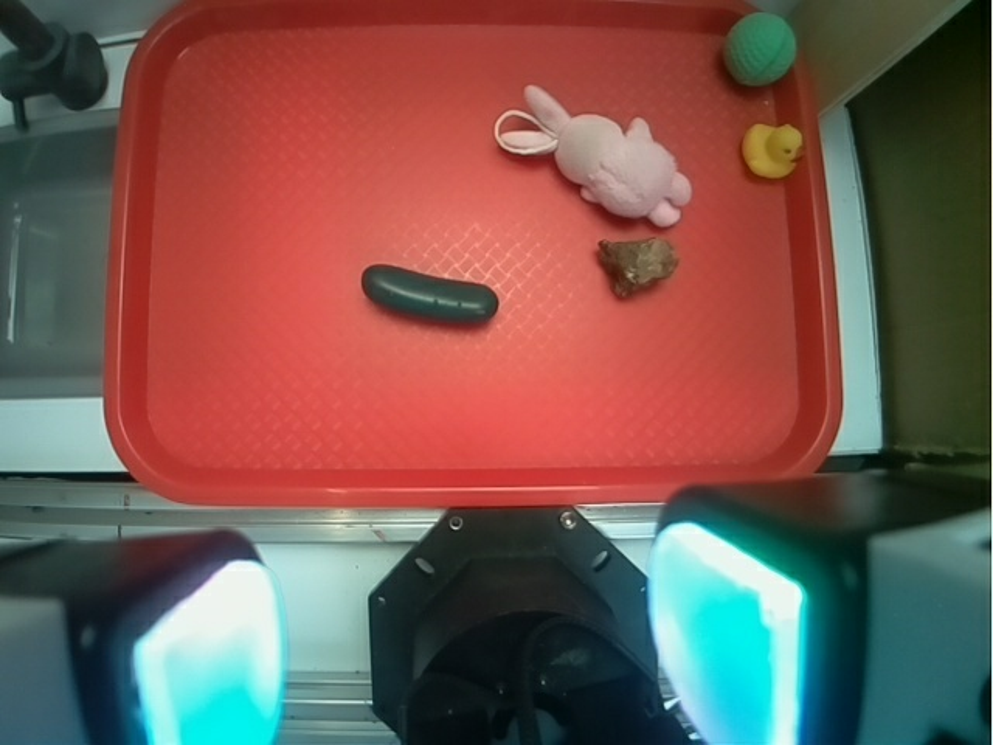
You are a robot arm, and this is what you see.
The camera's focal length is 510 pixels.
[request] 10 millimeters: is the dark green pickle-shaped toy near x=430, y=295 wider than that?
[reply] Yes
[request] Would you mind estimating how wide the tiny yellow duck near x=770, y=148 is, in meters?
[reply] Approximately 0.032 meters.
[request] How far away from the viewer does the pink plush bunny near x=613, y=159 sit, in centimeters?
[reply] The pink plush bunny near x=613, y=159 sits about 26.7 centimeters away.
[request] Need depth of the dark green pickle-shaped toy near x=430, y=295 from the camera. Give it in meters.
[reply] The camera is 0.271 meters from the dark green pickle-shaped toy near x=430, y=295.
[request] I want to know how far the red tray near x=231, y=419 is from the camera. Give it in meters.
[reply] Approximately 0.285 meters.
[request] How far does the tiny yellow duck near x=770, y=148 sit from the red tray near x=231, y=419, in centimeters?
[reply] I get 34.4 centimeters.
